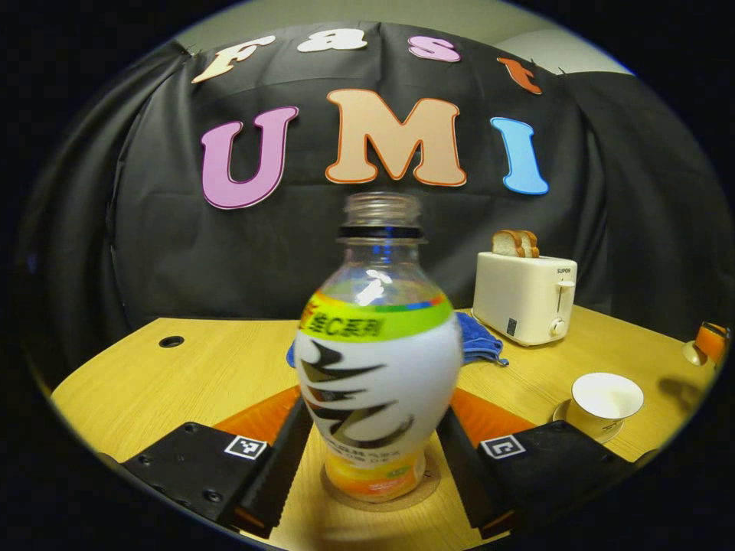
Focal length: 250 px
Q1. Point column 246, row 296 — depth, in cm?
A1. 62.1 cm

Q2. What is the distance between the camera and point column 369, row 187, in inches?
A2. 22.3 in

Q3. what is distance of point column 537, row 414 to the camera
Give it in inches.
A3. 7.1 in

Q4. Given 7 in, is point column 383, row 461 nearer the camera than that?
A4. Yep

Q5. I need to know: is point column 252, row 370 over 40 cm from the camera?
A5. Nope

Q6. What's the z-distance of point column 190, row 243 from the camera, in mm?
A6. 560 mm

